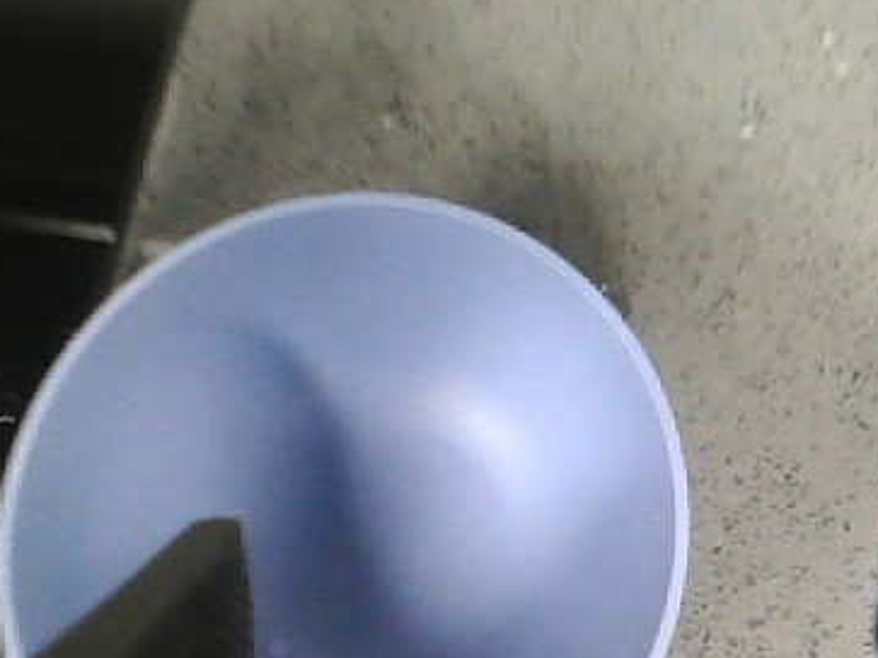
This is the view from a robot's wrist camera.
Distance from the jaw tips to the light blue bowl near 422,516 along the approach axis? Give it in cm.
about 18 cm
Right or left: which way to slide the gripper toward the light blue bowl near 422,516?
left
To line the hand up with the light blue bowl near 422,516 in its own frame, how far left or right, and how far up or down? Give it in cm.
left: 4 cm / down: 10 cm
